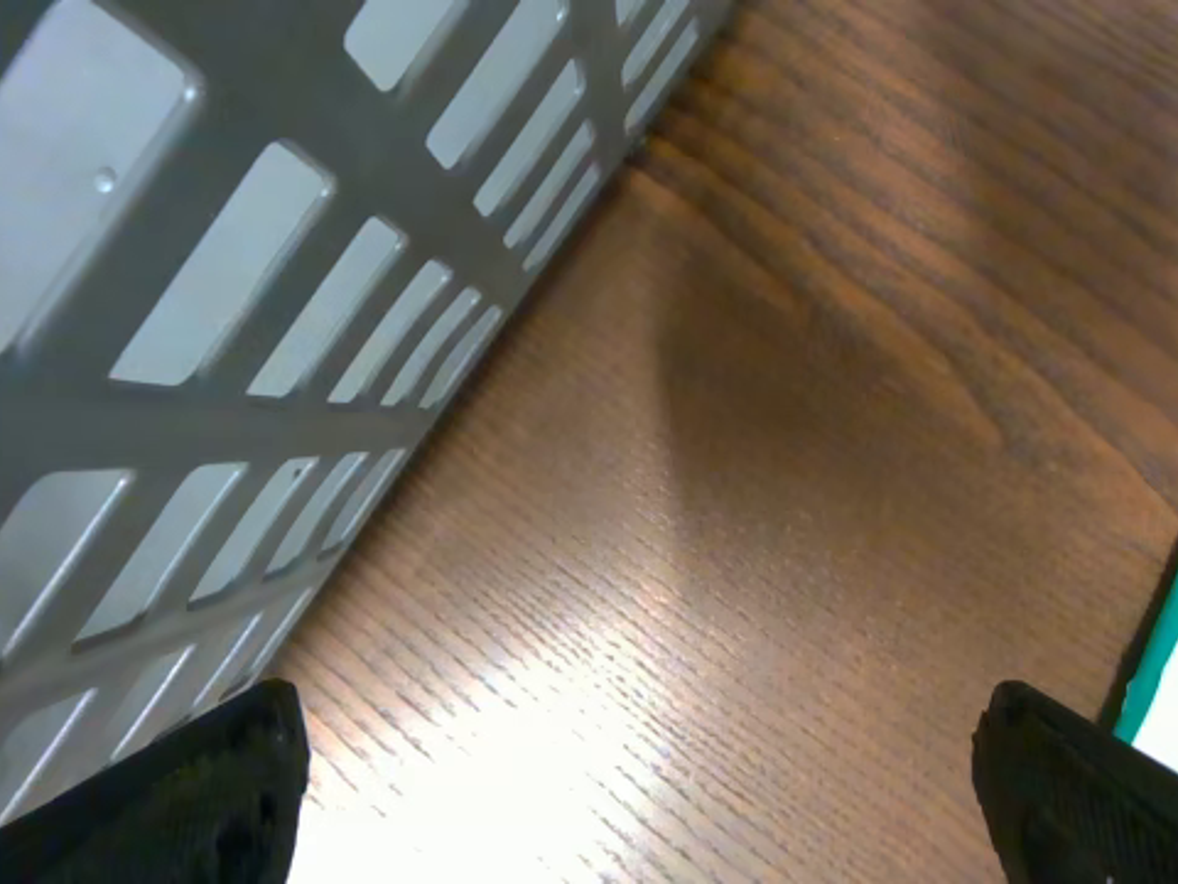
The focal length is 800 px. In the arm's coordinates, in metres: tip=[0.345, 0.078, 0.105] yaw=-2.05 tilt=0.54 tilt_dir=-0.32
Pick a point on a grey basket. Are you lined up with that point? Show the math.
Grey basket: at (67, 305)
Where the gripper would land: (673, 607)
Gap right in the picture ≈ -0.054 m
Gap up in the picture ≈ 0.045 m
Picture right, in the arm's axes = (cos(yaw), sin(yaw)) = (cos(-2.05), sin(-2.05)) = (-0.461, -0.887)
Picture up, in the arm's axes = (-sin(yaw), cos(yaw)) = (0.887, -0.461)
Move = gap right · picture right + gap up · picture up = -0.054 · (-0.461, -0.887) + 0.045 · (0.887, -0.461) = (0.065, 0.027) m
New position = tip + move = (0.345, 0.078) + (0.065, 0.027) = (0.410, 0.105) m
Length of the move = √(0.065² + 0.027²) = 0.070 m
Lined up (within 0.02 m)? 0.070 ≥ 0.02, so no
